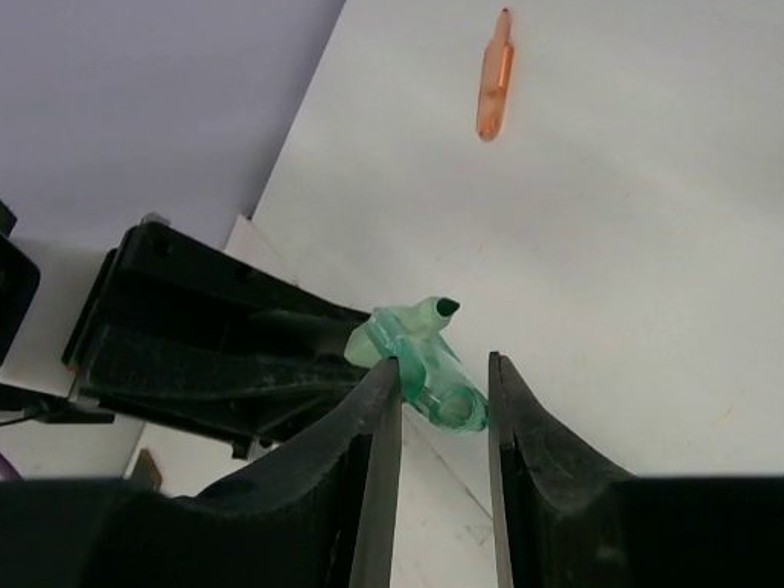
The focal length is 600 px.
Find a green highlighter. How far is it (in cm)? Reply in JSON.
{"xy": [402, 332], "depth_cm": 15.8}
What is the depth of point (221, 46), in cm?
69.1
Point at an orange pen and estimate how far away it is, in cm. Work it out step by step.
Pixel: (498, 58)
Edges: (485, 141), (506, 10)
Apparent size = sqrt((506 - 485)**2 + (141 - 10)**2) = 133 px
Physical size ~ 11.9 cm
Distance = focal length * physical size / apparent size = 600 * 11.9 / 133 = 53.7 cm
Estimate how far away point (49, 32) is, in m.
0.591
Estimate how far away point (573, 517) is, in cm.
4.3
